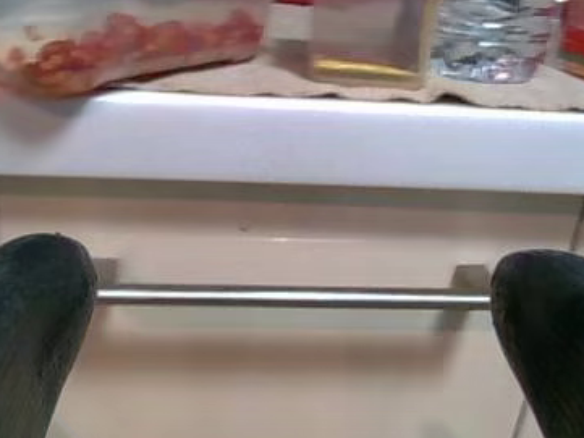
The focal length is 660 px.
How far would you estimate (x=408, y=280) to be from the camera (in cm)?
35.7

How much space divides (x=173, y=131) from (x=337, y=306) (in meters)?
0.121

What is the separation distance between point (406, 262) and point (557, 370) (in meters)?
0.265

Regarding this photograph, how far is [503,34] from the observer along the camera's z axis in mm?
355

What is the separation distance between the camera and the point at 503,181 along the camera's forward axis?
0.327 metres

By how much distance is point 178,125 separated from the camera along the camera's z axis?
0.299 metres

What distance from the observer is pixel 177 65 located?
305mm

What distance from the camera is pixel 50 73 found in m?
0.264

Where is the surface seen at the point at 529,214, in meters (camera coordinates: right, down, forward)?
(0.122, -0.002, 0.346)

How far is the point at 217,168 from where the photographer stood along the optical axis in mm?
309

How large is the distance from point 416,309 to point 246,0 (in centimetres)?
17.7

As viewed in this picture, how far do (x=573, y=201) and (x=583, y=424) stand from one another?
28.7 centimetres

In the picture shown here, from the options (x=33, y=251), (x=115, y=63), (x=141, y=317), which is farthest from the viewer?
(x=141, y=317)

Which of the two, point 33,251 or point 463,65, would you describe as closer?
point 33,251

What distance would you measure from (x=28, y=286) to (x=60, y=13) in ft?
0.677

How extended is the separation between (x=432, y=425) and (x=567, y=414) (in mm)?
344

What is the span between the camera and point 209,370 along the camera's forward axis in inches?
14.63

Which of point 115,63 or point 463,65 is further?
point 463,65

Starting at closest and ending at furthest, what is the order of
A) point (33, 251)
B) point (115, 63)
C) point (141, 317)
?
point (33, 251) → point (115, 63) → point (141, 317)

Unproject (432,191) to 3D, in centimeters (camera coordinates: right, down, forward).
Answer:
(7.0, -1.4, 33.3)

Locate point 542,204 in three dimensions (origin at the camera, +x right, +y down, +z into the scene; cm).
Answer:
(12.7, -0.7, 34.4)

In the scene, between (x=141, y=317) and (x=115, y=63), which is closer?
(x=115, y=63)

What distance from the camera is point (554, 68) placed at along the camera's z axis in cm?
38.7
